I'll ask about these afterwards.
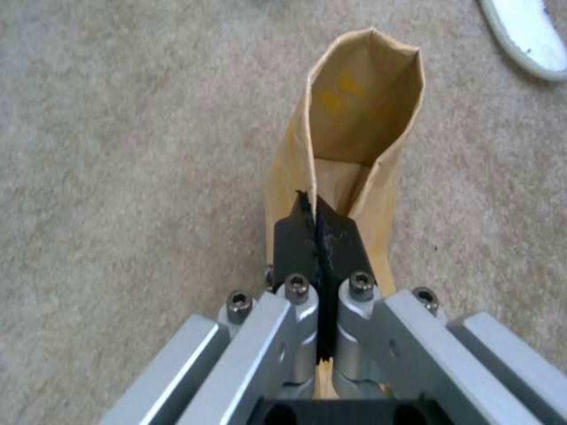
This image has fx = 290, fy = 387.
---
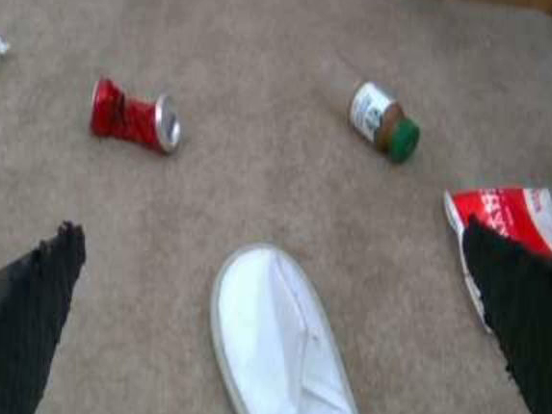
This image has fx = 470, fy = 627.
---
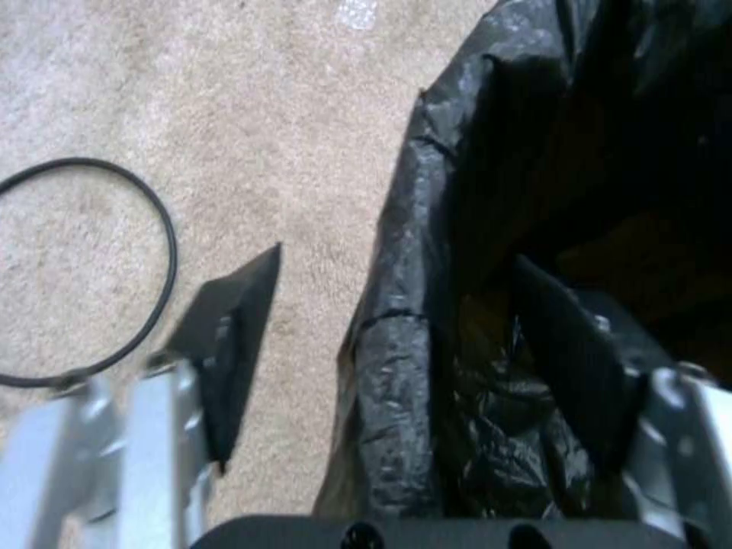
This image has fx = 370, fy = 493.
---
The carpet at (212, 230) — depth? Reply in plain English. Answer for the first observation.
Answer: About 193 mm.
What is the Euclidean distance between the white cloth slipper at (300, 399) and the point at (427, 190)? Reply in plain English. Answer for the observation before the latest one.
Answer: Just about 320 mm.
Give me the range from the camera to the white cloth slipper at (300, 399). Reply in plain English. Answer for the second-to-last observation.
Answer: That's 383 mm.
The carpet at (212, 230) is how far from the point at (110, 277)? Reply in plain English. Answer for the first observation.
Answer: That's roughly 63 mm.
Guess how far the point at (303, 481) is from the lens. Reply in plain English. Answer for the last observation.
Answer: The point at (303, 481) sits about 348 mm away.
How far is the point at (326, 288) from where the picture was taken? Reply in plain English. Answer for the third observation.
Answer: Its depth is about 393 mm.
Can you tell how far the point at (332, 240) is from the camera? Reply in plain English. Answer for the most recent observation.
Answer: Maybe 407 mm.
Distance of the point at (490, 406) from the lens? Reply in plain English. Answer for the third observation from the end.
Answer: It's 53 mm away.
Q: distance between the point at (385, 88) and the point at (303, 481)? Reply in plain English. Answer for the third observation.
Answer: Straight line: 353 mm.
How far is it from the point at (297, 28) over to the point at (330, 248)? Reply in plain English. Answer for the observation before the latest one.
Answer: Looks like 436 mm.
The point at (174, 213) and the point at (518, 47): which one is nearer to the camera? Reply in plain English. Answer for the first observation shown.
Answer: The point at (174, 213) is the nearer one.
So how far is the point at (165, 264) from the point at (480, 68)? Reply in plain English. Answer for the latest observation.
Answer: I'd say 346 mm.
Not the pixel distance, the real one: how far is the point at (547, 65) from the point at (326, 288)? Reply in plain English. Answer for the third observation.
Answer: Approximately 288 mm.
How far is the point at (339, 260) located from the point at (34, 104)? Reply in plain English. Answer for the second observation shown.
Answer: approx 441 mm
